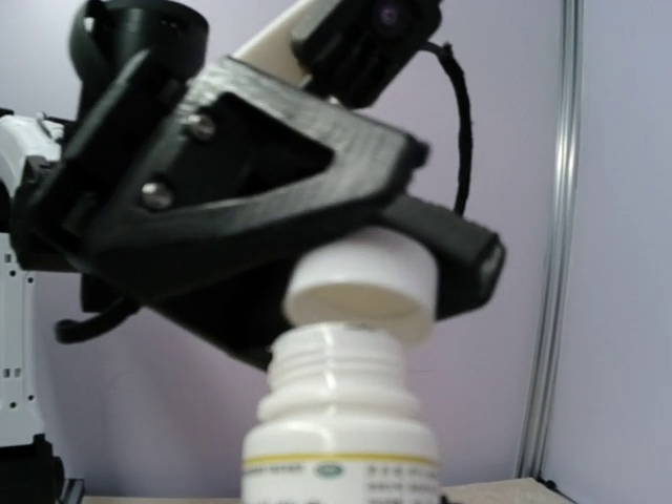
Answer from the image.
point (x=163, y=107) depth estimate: 5.9 inches
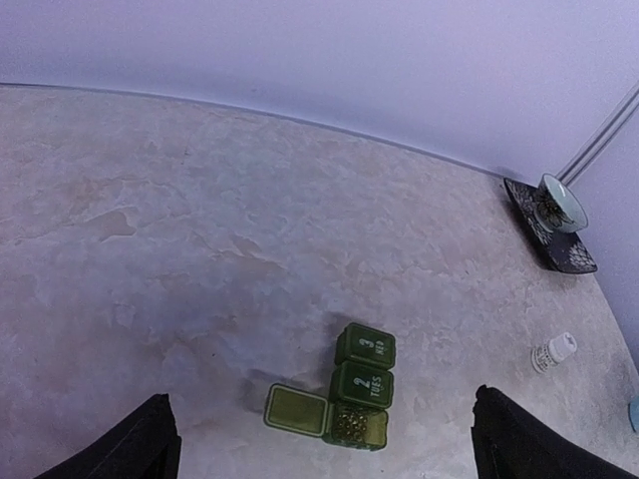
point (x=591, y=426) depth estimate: 12.1 inches
